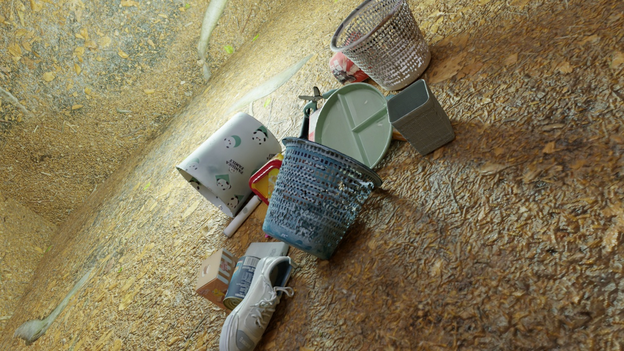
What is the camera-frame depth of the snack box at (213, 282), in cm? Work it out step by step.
Opposite edges: (224, 248), (212, 302)
True size across the view: about 13.1 cm
Size in the image = sqrt((224 - 212)^2 + (302 - 248)^2) = 55 px
Focal length: about 450 px
Distance = focal length * true size / size in the image = 450 * 13.1 / 55 = 107.2 cm
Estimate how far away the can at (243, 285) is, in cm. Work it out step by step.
Opposite edges: (250, 255), (230, 309)
True size across the view: about 12.8 cm
Size in the image = sqrt((250 - 230)^2 + (309 - 255)^2) = 58 px
Distance = focal length * true size / size in the image = 450 * 12.8 / 58 = 99.3 cm
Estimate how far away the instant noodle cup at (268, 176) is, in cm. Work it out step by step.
Opposite edges: (281, 153), (263, 202)
True size across the view: about 14.1 cm
Size in the image = sqrt((281 - 263)^2 + (202 - 153)^2) = 52 px
Distance = focal length * true size / size in the image = 450 * 14.1 / 52 = 122.0 cm
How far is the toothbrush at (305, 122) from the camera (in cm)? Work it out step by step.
Opposite edges: (309, 101), (305, 139)
True size across the view: about 12.1 cm
Size in the image = sqrt((309 - 305)^2 + (139 - 101)^2) = 38 px
Distance = focal length * true size / size in the image = 450 * 12.1 / 38 = 143.3 cm
